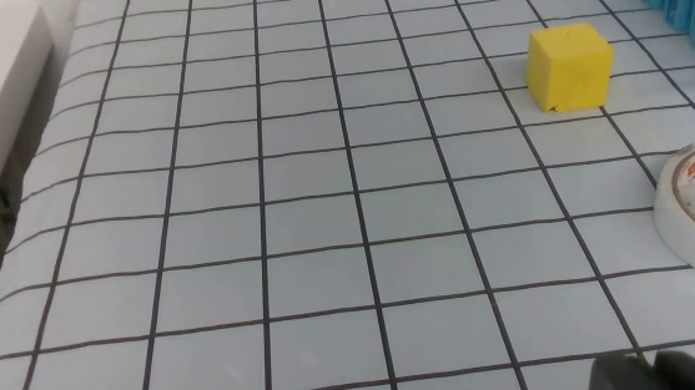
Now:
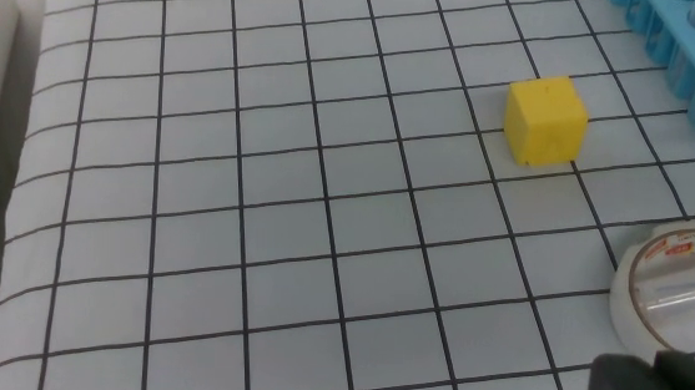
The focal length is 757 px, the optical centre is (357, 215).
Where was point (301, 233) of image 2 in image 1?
[322, 177]
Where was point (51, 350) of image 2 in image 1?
[60, 279]
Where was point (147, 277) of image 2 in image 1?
[163, 216]
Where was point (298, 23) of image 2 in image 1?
[318, 20]
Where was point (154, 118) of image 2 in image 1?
[175, 95]
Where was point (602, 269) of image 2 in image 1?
[642, 191]
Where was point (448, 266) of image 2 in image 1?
[477, 196]
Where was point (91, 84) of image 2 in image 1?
[115, 72]
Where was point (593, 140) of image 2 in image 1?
[621, 90]
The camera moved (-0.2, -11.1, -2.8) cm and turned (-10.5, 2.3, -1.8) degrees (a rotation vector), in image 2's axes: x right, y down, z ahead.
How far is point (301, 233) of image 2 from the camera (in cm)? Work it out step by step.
Match in image 1: (322, 177)
Lens distortion: small
Corrected for the turn = (322, 177) rotated by (10.5, -2.3, 1.8) degrees = (294, 33)
Shift in y = 33 - 233 = -200 px
Pixels from centre = 33 - 215 = -182 px
Depth = (focal length * move down - pixels from centre * move ahead) / shift = (757 * (-11.1) - (-182) * (-2.8)) / (-200) = (-8402.7 - 509.6) / (-200) = -8912.3 / (-200) = 44.6 cm
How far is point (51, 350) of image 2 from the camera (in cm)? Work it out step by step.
Match in image 1: (60, 279)
Lens distortion: small
Corrected for the turn = (60, 279) rotated by (10.5, -2.3, 1.8) degrees = (24, 130)
Shift in y = 130 - 350 = -220 px
Pixels from centre = 130 - 215 = -85 px
Depth = (focal length * move down - pixels from centre * move ahead) / shift = (757 * (-11.1) - (-85) * (-2.8)) / (-220) = (-8402.7 - 238) / (-220) = -8640.7 / (-220) = 39.3 cm
